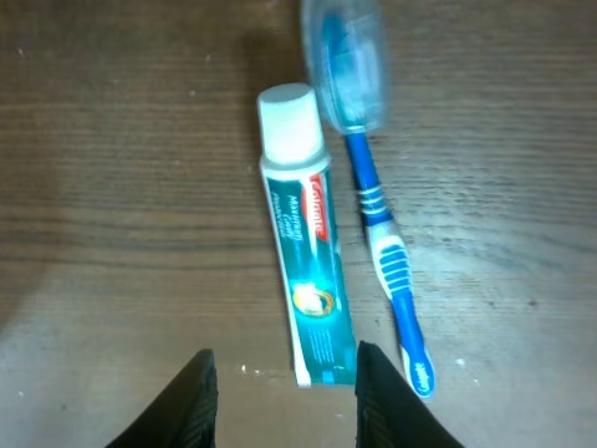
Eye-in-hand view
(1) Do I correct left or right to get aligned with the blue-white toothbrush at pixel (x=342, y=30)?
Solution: right
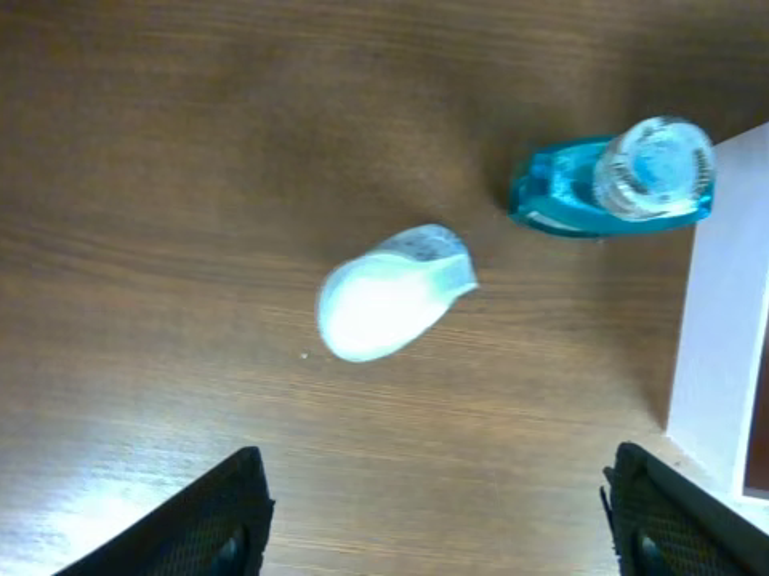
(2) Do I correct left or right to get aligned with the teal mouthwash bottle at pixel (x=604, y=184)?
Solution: right
